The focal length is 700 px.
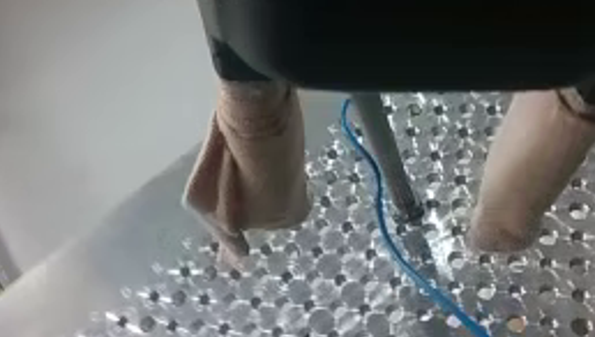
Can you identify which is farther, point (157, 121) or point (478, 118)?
point (157, 121)

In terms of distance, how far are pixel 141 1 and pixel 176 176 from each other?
3.651 feet

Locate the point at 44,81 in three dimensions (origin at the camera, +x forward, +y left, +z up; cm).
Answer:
(139.5, 48.2, 16.7)

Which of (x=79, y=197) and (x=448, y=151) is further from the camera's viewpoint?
(x=79, y=197)

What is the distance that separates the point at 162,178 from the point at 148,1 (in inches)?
43.40

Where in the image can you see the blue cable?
[404,259]

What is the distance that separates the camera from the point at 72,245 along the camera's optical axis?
0.396 meters

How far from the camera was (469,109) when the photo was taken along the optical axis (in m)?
0.366

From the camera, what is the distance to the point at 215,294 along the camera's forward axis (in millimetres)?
360

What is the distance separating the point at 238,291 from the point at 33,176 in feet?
3.420

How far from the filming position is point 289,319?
34.3cm

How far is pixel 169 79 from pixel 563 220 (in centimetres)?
108.2

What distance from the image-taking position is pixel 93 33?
142.3 centimetres

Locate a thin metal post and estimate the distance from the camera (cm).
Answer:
[386, 162], 30.6 cm

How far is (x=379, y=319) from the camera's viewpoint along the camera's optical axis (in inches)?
12.99

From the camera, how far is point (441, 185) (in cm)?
35.1

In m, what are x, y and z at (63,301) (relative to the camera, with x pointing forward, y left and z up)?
(0.383, 0.122, -0.070)

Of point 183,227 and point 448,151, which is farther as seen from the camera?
point 183,227

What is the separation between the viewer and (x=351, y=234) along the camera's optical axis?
353 millimetres
